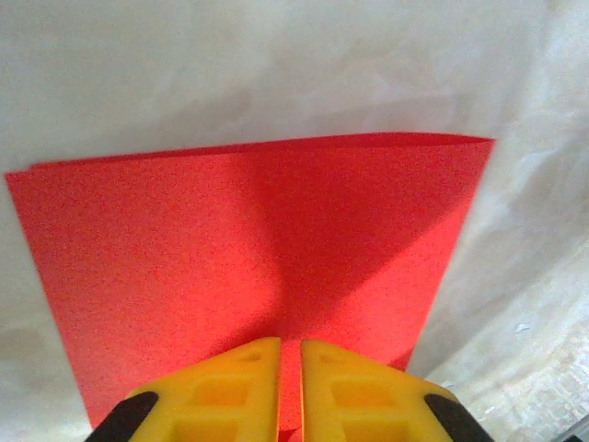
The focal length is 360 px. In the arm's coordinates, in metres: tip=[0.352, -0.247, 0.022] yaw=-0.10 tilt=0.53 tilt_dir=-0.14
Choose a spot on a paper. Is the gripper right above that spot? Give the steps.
Paper: at (249, 250)
Spot straight below the gripper: (280, 342)
Gap right in the picture ≈ -0.007 m
Gap up in the picture ≈ 0.031 m
Picture right, in the arm's axes = (cos(yaw), sin(yaw)) = (cos(-0.10), sin(-0.10)) = (0.995, -0.100)
Picture up, in the arm's axes = (-sin(yaw), cos(yaw)) = (0.100, 0.995)
Move = gap right × picture right + gap up × picture up = -0.007 × (0.995, -0.100) + 0.031 × (0.100, 0.995) = (-0.004, 0.032) m
New position = tip + move = (0.352, -0.247) + (-0.004, 0.032) = (0.348, -0.215) m
Length of the move = √((-0.004)² + 0.032²) = 0.032 m
Lined up (within 0.02 m)? 0.032 ≥ 0.02, so no
